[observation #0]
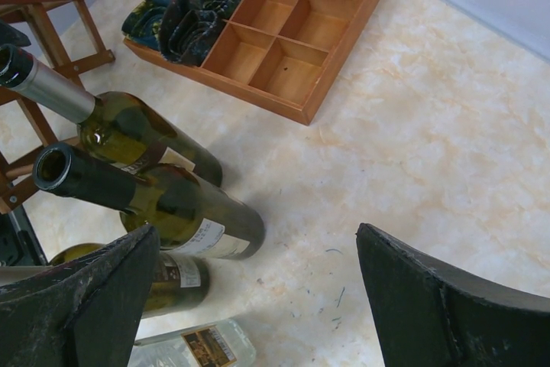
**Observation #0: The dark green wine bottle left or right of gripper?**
Left

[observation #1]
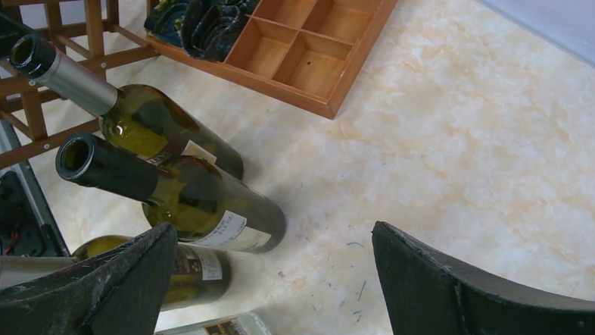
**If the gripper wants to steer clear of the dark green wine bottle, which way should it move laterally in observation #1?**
Right

